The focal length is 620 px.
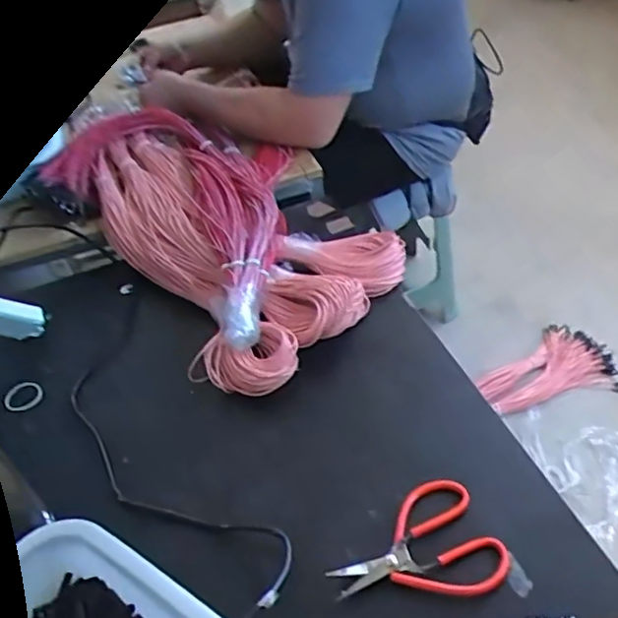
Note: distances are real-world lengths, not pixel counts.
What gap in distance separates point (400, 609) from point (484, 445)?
0.20 metres

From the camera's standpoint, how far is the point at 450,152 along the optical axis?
1.31 metres

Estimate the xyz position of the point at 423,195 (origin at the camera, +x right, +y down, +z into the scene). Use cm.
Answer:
(25.0, -24.7, 134.6)

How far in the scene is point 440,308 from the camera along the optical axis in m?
1.65

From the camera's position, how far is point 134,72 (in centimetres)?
112.5

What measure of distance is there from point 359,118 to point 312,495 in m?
0.75

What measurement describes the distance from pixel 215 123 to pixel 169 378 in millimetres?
519

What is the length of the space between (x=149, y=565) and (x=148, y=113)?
2.420 feet

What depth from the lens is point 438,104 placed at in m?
1.25

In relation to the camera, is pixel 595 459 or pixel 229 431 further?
pixel 595 459

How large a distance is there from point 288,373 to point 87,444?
240mm

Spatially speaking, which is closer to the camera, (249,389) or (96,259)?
(249,389)

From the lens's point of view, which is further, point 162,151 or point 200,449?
point 162,151

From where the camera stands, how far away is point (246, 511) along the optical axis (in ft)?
1.99

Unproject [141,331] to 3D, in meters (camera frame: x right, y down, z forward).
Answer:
(-0.225, 0.030, 0.829)

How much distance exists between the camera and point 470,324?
1720 mm

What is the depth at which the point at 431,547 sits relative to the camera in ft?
1.91

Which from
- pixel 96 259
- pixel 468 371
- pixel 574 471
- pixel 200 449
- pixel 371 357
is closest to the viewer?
pixel 200 449

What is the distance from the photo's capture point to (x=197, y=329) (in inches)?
31.99

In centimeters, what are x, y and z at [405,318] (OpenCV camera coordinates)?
(12.8, 1.2, 81.5)

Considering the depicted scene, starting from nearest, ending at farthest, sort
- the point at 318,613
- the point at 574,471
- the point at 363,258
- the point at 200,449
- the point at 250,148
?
the point at 318,613 → the point at 200,449 → the point at 363,258 → the point at 250,148 → the point at 574,471

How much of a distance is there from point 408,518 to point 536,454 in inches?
34.31

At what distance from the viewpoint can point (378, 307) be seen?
2.695 ft
